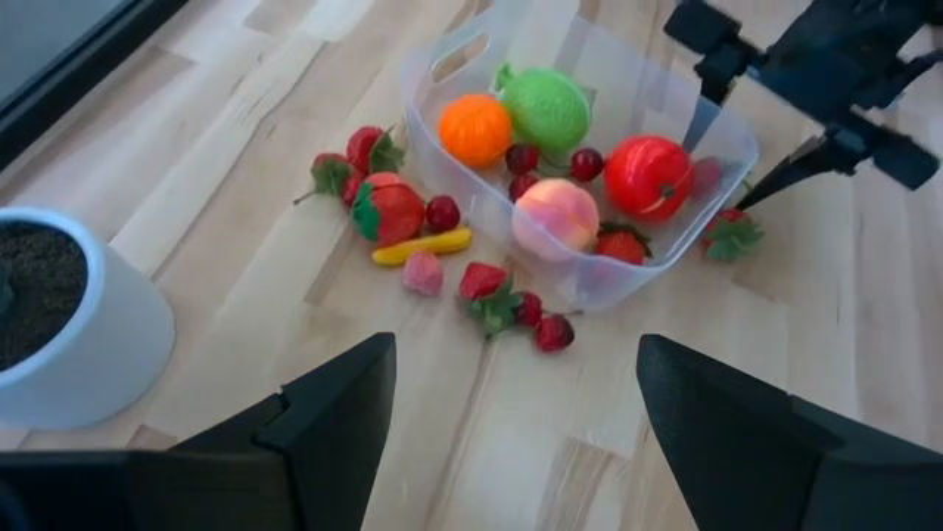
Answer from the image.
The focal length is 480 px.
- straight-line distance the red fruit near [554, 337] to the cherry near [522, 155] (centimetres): 13.3
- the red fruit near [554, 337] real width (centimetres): 2.2
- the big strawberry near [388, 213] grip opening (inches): 1.8
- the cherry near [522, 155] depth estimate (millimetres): 341
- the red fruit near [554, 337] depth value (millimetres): 289
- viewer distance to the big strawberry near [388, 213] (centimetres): 29.3
